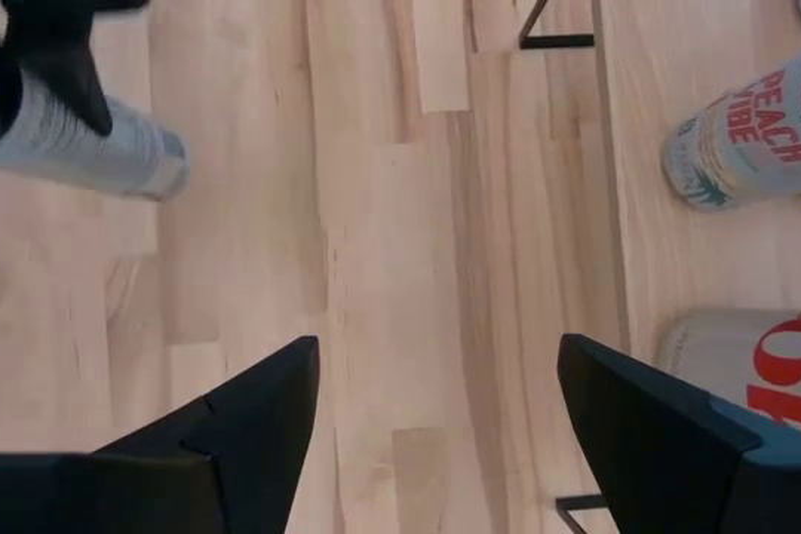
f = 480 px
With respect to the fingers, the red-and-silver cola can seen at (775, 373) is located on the right.
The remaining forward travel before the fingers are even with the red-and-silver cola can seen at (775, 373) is 6.2 cm.
